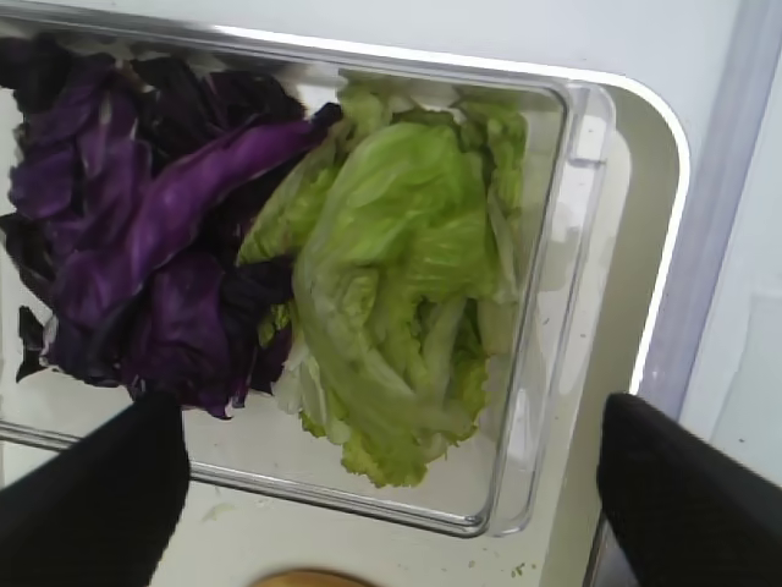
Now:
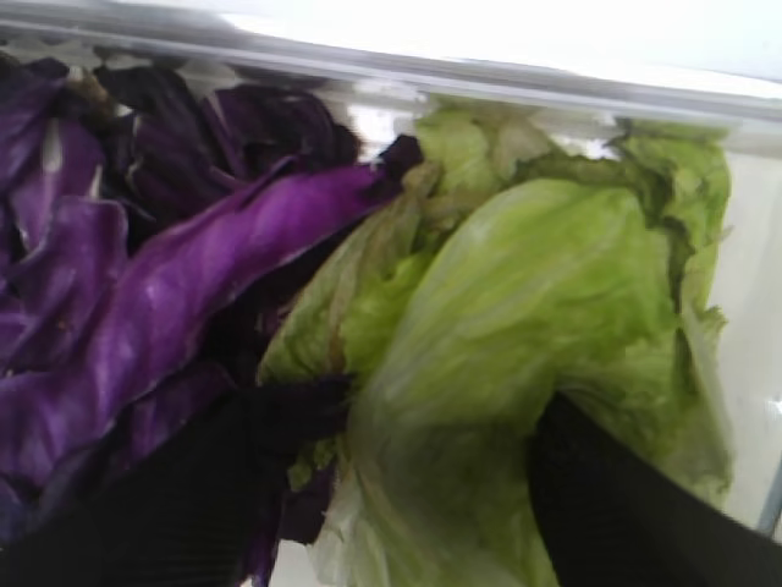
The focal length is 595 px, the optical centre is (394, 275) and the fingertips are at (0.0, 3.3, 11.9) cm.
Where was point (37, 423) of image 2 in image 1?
[91, 287]
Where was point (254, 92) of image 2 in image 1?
[235, 75]
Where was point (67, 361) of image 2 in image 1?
[113, 244]
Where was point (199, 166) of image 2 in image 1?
[199, 122]
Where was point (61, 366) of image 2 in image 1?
[109, 247]
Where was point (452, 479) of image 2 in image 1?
[354, 307]
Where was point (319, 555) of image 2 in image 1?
[279, 390]
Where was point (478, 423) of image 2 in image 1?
[364, 265]
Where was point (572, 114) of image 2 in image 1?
[428, 86]
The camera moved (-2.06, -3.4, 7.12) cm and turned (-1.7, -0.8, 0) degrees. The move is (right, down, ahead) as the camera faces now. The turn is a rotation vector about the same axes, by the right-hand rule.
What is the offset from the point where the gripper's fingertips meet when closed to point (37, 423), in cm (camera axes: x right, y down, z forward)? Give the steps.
Same point in image 1: (91, 287)
Lens distortion: small
Corrected for the turn = (91, 287) rotated by (1.7, 0.8, 0) degrees = (101, 269)
Disparity in y = 269 - 423 = -154 px
Pixels from centre = 269 - 275 = -6 px
Depth = (focal length * move down - pixels from centre * move ahead) / disparity = (595 * (-3.4) - (-6) * 7.12) / (-154) = (-2023 - (-42.72)) / (-154) = -1980.28 / (-154) = 12.9 cm
Right of the camera = (x - centre x) * depth / focal length = (37 - 394) * 12.9 / 595 = -7.7 cm
Down from the camera = (y - centre y) * depth / focal length = (423 - 275) * 12.9 / 595 = 3.2 cm
From the fingertips = (right, down, depth) - fingertips = (-7.7, 3.2, 12.9) - (0.0, 3.3, 11.9) = (-7.7, -0.1, 1.0) cm
Is that point where the fingertips would close? no
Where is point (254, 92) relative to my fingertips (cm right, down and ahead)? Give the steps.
Same point in image 1: (235, 75)
Lens distortion: small
Corrected for the turn = (235, 75) rotated by (1.7, 0.8, 0) degrees = (242, 56)
Disparity in y = 56 - 92 = -36 px
Pixels from centre = 56 - 275 = -219 px
Depth = (focal length * move down - pixels from centre * move ahead) / disparity = (595 * (-3.4) - (-219) * 7.12) / (-36) = (-2023 - (-1559.28)) / (-36) = -463.72 / (-36) = 12.9 cm
Right of the camera = (x - centre x) * depth / focal length = (254 - 394) * 12.9 / 595 = -3.0 cm
Down from the camera = (y - centre y) * depth / focal length = (92 - 275) * 12.9 / 595 = -4.0 cm
From the fingertips = (right, down, depth) - fingertips = (-3.0, -4.0, 12.9) - (0.0, 3.3, 11.9) = (-3.0, -7.3, 1.0) cm
Is that point where the fingertips would close? no
